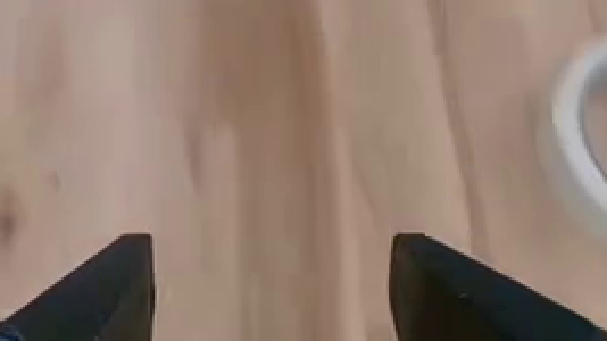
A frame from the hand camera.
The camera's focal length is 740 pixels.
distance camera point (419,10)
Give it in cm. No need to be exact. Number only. 33
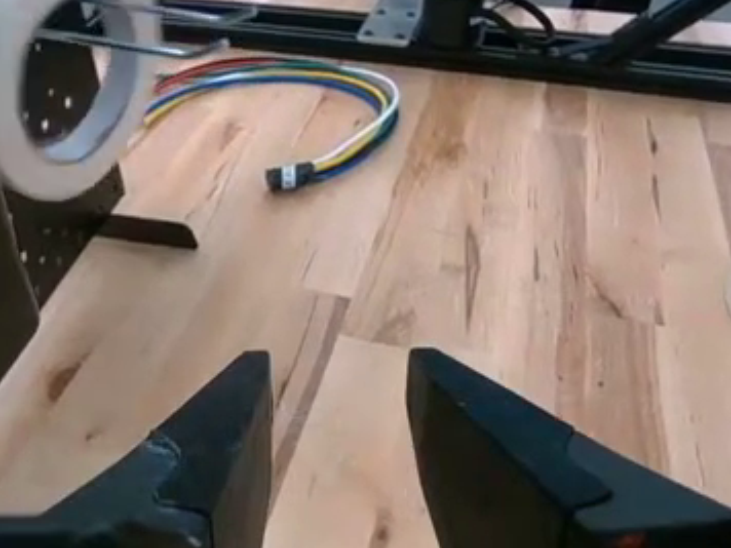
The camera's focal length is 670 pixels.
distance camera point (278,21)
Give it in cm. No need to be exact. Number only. 70
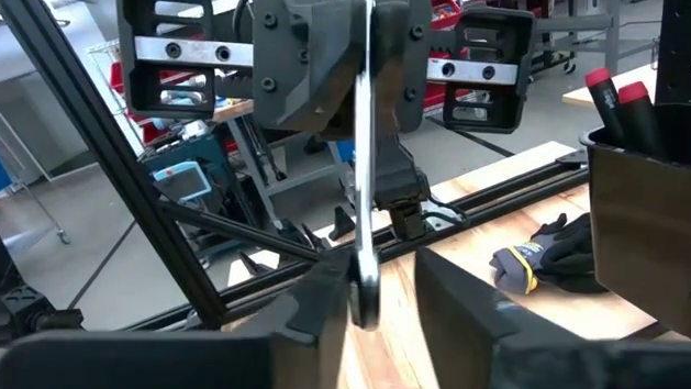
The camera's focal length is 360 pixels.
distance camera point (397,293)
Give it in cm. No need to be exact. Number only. 53
